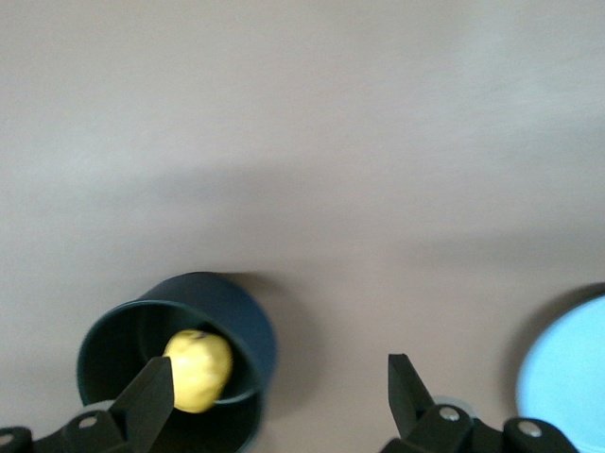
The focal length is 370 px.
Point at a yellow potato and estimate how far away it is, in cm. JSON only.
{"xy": [200, 356], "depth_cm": 33.7}
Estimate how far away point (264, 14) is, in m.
0.317
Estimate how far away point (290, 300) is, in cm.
36.8
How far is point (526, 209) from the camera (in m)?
0.319
